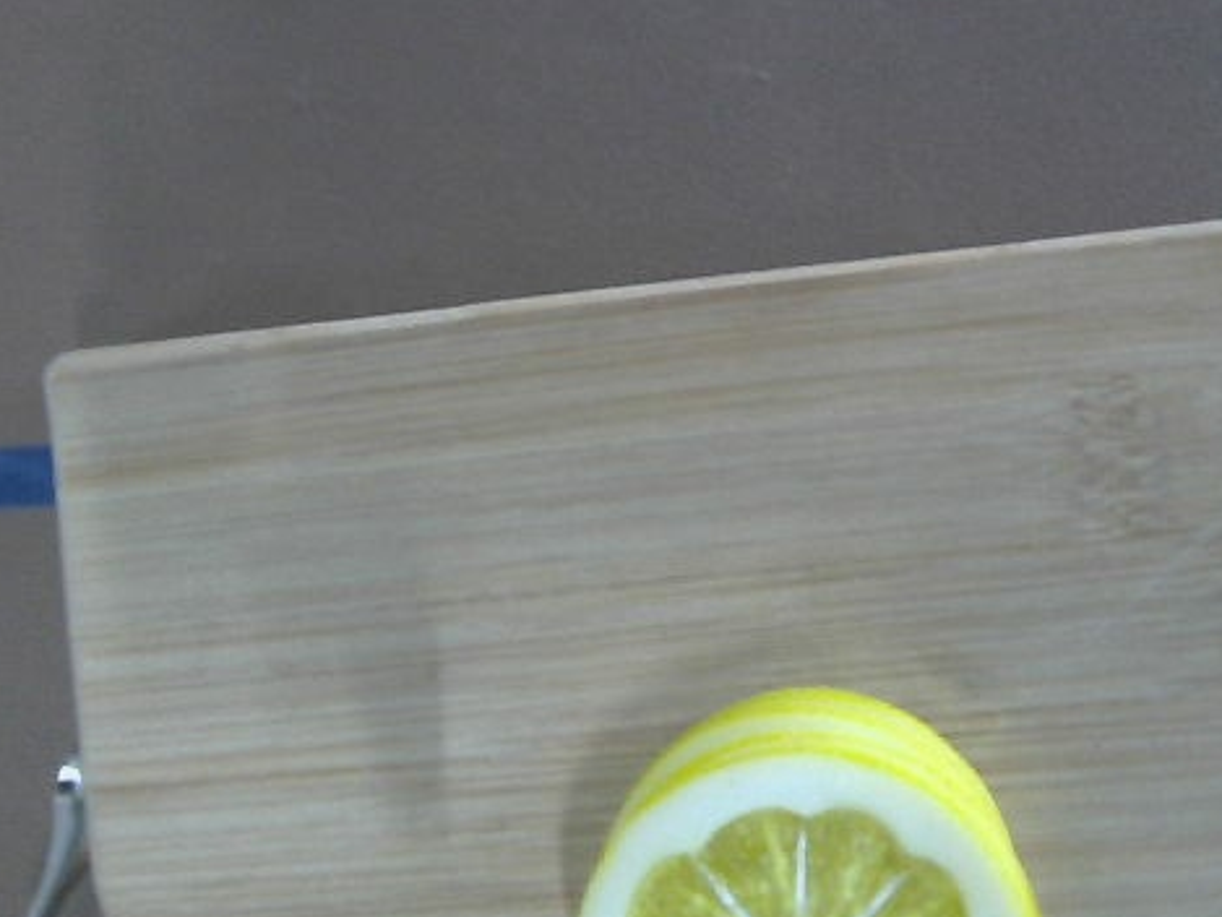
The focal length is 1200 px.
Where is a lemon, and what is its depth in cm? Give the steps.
Pixel: (809, 811)
Edges: (621, 811), (996, 811)
Apparent size = 996 - 621 = 375 px
Actual size ≈ 5.0 cm
Distance from the camera = focal length × actual size / apparent size = 1200 × 5.0 / 375 = 16.0 cm
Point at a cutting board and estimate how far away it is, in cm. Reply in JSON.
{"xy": [1168, 511], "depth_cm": 16.9}
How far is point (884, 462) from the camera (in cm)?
17.2
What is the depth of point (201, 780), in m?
0.179
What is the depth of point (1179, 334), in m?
0.169
